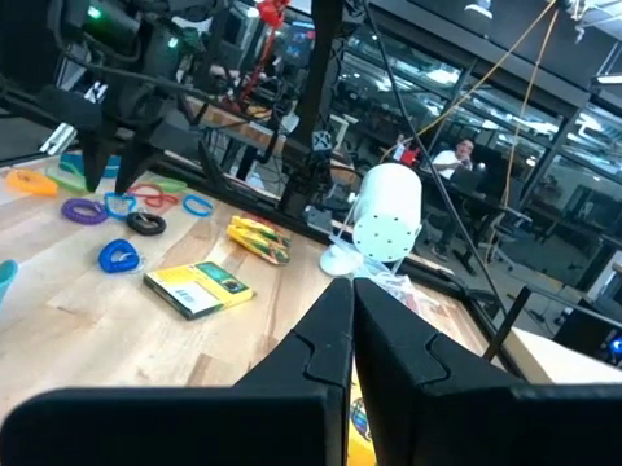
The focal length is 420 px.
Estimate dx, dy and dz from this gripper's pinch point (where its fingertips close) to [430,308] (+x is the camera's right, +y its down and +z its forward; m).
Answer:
(0.189, 0.109, 0.599)

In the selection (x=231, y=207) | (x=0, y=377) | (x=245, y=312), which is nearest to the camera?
(x=0, y=377)

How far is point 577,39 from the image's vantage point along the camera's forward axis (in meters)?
3.565

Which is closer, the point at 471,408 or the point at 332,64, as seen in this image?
the point at 471,408

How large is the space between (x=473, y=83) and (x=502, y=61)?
0.940 feet

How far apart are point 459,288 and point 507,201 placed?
3.501m

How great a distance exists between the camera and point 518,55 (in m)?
3.628

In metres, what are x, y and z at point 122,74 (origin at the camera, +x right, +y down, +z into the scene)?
(-0.197, -0.166, 0.442)

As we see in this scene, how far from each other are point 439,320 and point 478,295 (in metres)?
0.173

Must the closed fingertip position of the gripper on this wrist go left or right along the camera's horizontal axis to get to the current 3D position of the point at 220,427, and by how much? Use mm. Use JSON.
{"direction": "left", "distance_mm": 20}

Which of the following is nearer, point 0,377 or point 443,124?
point 0,377

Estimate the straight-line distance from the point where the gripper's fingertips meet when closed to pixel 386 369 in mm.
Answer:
34

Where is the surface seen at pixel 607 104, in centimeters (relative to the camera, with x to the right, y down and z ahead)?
(261.6, -113.9, 363.8)

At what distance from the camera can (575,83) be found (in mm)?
3635

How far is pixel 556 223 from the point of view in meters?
3.925

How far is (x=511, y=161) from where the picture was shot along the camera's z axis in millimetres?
3835

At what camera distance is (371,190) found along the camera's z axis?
2.207 feet

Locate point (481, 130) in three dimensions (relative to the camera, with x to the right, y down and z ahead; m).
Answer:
(1.553, -0.940, 3.805)

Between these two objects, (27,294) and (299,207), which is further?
(299,207)

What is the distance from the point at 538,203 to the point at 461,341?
3.798m

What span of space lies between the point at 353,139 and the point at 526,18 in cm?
179.5

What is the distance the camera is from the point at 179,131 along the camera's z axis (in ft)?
1.528

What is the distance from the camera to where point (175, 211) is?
0.632m

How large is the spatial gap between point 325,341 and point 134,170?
0.518 m

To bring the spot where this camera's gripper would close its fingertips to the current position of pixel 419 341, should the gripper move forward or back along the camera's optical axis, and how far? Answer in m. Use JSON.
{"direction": "back", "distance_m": 0.037}

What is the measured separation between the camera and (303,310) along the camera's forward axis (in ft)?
1.710

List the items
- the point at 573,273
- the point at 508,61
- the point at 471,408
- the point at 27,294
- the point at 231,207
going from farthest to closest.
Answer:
the point at 573,273
the point at 508,61
the point at 231,207
the point at 27,294
the point at 471,408
